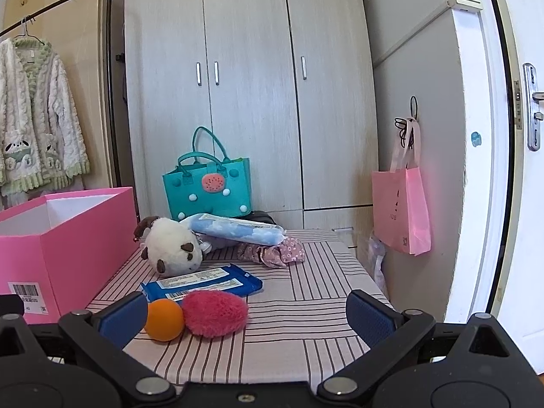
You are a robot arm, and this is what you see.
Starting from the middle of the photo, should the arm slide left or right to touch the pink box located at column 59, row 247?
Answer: left
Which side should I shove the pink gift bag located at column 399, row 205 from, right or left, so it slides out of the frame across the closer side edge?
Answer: left
